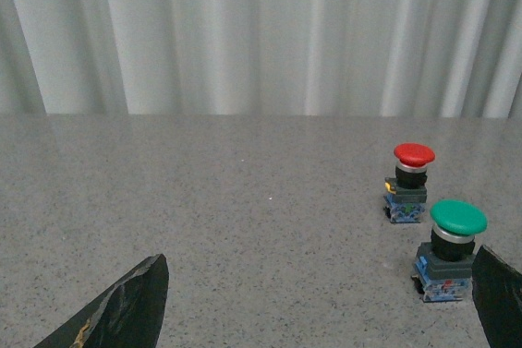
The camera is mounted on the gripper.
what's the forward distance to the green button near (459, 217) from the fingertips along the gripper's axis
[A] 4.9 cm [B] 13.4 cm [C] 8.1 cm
B

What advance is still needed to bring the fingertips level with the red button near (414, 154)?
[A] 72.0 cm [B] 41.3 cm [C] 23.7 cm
C

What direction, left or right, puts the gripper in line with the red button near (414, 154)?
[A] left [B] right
B

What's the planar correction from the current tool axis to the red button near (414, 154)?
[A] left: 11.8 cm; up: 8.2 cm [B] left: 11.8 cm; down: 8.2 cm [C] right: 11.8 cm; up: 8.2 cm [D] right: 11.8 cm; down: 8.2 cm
D

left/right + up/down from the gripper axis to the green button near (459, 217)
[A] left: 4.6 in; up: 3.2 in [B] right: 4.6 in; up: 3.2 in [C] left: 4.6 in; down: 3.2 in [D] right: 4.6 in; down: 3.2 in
D

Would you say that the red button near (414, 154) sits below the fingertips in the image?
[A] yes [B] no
B

